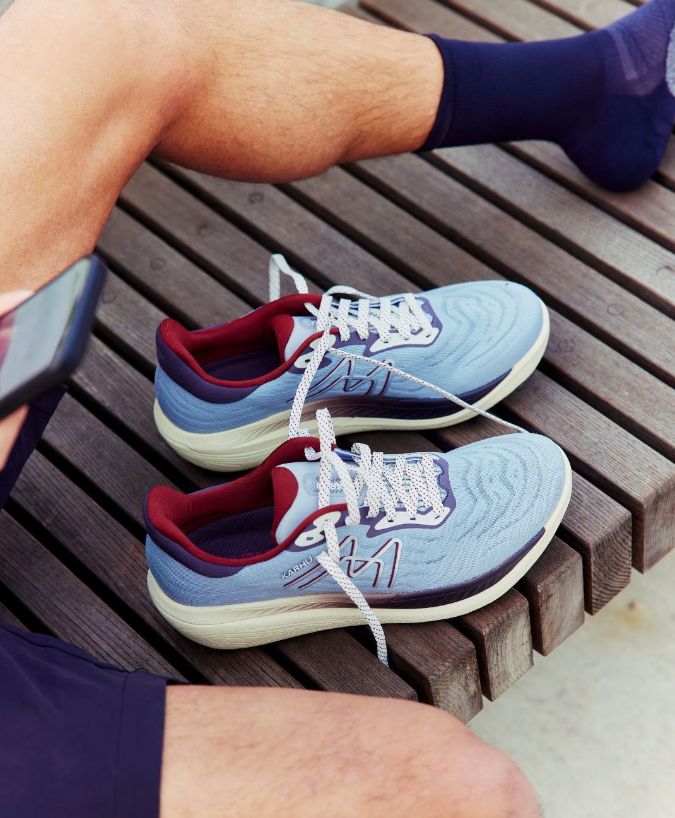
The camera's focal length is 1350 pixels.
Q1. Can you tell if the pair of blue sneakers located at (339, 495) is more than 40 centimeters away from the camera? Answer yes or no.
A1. Yes.

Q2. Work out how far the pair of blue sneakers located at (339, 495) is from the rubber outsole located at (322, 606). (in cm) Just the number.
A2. 7.8

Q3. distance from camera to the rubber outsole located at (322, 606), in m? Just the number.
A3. 0.907

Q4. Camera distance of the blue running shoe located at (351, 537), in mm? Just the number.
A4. 885

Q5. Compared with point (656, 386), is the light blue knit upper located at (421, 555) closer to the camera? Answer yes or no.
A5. Yes.

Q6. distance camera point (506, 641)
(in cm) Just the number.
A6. 93.1

